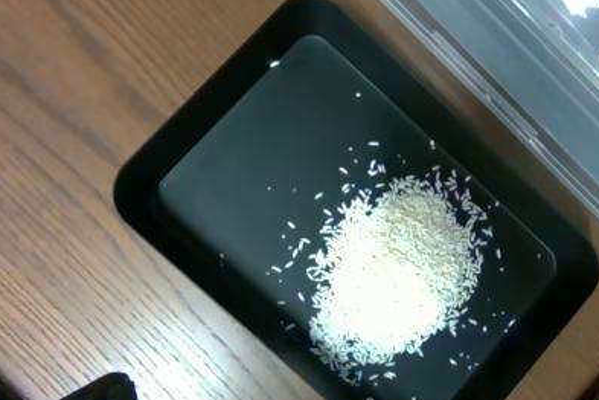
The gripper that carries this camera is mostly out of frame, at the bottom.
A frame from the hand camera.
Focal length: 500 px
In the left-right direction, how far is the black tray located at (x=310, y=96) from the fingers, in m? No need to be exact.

left 0.04 meters

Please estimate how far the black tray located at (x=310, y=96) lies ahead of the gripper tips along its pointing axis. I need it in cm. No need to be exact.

approximately 28 centimeters

